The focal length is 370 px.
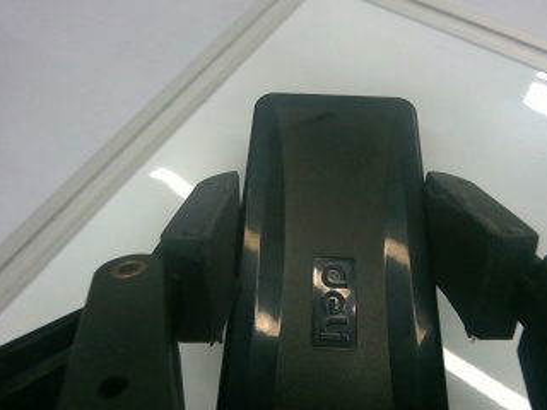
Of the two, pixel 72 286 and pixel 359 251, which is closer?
pixel 359 251

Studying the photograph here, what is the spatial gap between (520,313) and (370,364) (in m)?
0.031

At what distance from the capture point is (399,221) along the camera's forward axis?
87mm

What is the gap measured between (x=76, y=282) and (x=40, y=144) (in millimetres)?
69

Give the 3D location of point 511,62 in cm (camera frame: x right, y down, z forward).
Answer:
(10.3, -6.2, 15.1)

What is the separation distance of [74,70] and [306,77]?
11.0cm

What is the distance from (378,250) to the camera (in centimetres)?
8.4

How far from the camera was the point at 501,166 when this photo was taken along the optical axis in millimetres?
130

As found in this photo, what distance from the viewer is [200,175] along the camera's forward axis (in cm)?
14.0

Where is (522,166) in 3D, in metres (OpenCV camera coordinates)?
(0.092, -0.014, 0.130)

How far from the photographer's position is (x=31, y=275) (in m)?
0.133

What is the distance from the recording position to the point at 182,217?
0.078 m

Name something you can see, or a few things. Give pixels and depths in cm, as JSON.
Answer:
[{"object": "black board eraser", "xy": [332, 161], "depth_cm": 9.5}]

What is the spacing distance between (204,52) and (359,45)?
7.3 cm

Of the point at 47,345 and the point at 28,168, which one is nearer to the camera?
the point at 47,345

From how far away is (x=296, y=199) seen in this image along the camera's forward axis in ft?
0.301

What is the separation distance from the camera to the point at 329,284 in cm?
8.1

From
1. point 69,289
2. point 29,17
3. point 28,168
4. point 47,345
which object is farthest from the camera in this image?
point 29,17
